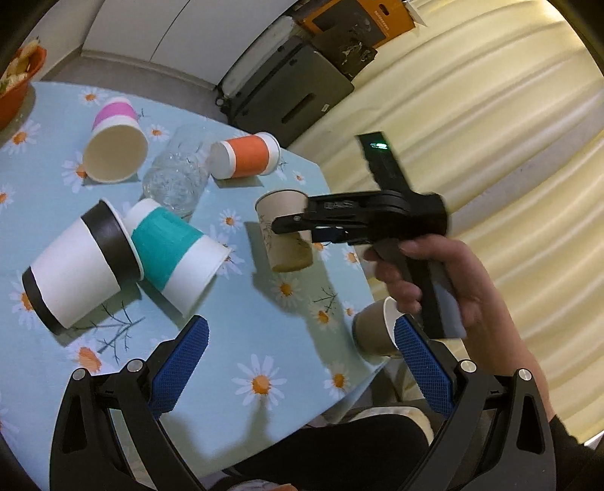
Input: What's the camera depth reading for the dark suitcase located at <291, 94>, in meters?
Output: 0.929 metres.
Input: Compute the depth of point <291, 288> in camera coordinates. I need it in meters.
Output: 0.323 metres.
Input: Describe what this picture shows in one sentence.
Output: A hand holds a black pistol-shaped object over a table with a light blue daisy-patterned cloth, where several paper cups stand or lie on their sides, with a dark suitcase and pale yellow curtains in the background.
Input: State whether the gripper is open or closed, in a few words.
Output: The gripper is open.
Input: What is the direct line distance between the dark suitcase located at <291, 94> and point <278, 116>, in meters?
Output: 0.139 metres.
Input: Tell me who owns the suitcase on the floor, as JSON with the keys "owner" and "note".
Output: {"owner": null, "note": "The photo doesn't show who owns the suitcase, so I can't tell."}
